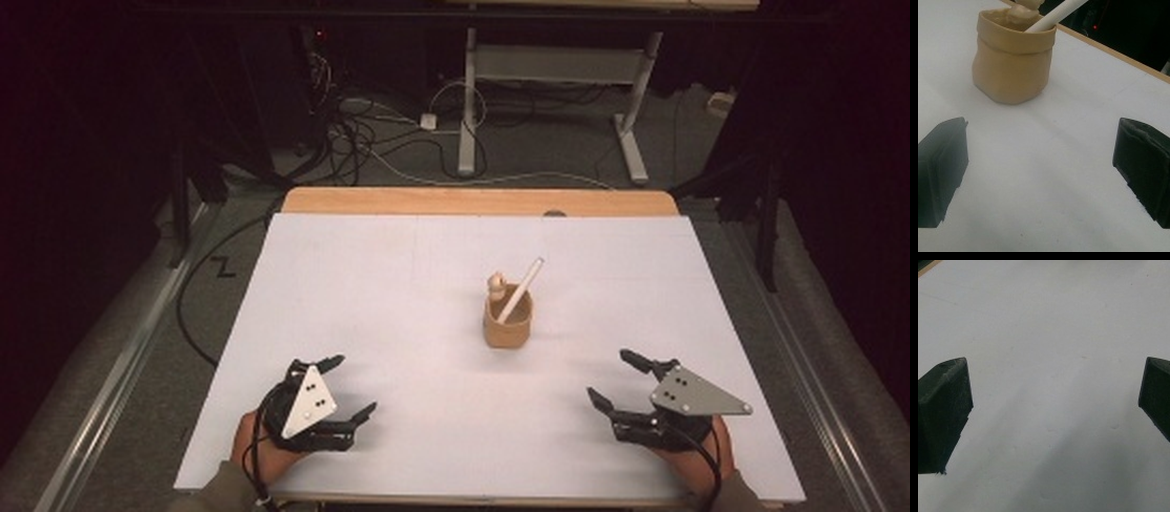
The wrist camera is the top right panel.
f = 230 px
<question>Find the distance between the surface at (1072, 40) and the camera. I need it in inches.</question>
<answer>17.6 inches</answer>
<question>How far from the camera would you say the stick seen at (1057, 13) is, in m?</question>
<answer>0.211 meters</answer>
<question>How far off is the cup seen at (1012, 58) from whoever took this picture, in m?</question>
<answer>0.204 meters</answer>
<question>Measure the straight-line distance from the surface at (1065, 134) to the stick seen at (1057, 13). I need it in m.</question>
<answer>0.114 meters</answer>
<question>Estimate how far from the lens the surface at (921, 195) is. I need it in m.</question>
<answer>0.065 meters</answer>
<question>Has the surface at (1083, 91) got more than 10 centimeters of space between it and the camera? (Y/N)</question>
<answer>Y</answer>
